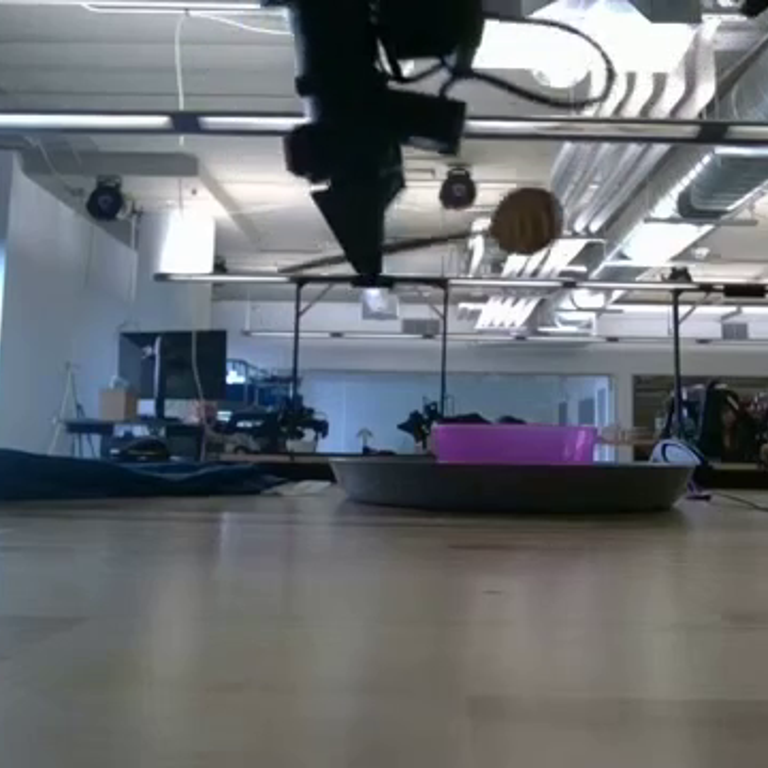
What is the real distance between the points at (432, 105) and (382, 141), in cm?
7.9
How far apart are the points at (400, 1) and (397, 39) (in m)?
0.028
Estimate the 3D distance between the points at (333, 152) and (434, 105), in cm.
9.9
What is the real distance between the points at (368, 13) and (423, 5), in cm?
3.9
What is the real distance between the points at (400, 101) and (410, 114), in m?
0.011
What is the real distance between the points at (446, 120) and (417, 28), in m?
0.071
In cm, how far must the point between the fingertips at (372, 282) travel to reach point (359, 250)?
2.7
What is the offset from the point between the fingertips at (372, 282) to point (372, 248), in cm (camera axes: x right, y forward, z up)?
0.1, -1.5, 2.2
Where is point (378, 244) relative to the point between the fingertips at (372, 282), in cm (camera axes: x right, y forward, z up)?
0.6, -1.6, 2.5
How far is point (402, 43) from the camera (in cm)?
49.9
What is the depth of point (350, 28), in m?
0.467
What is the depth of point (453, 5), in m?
0.485
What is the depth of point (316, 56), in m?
0.469
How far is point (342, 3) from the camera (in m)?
0.463
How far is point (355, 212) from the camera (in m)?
0.497
